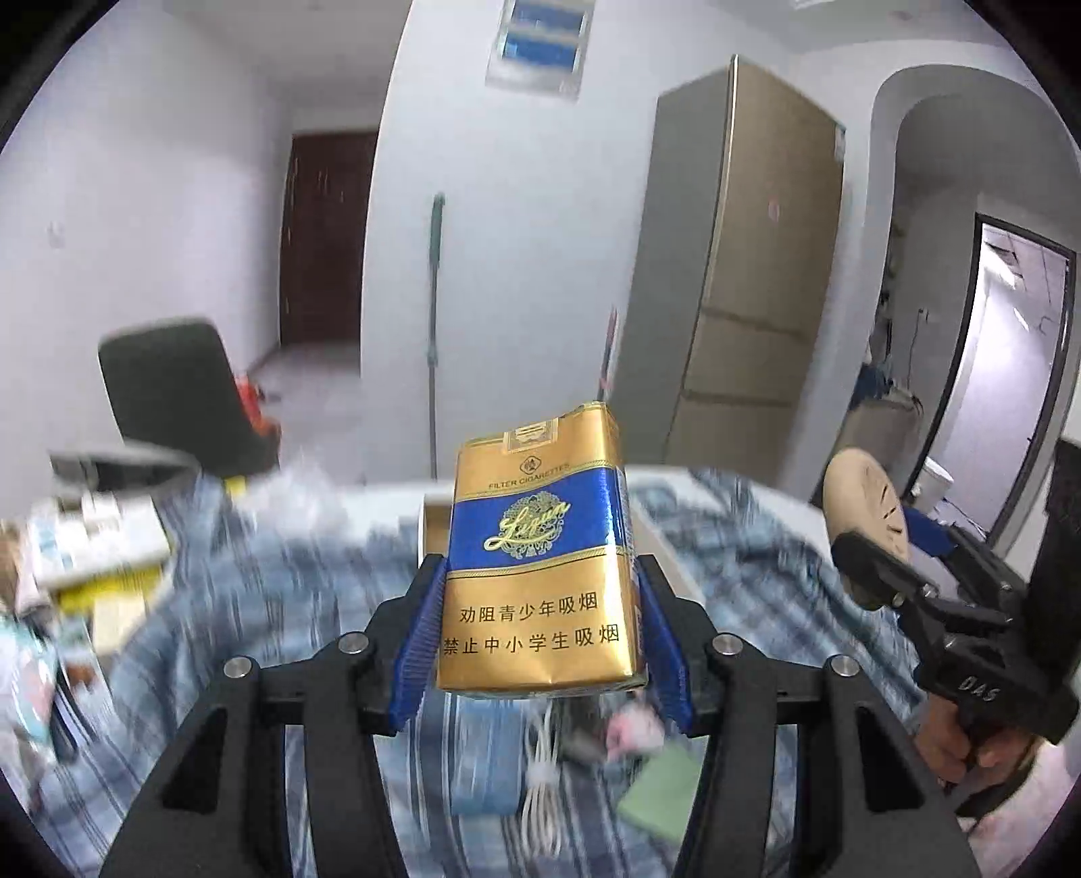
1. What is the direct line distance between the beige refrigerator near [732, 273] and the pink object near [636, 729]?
Estimated: 43.6 inches.
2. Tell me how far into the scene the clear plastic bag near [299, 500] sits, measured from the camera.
About 14.5 inches.
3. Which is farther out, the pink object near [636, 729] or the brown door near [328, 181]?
It's the brown door.
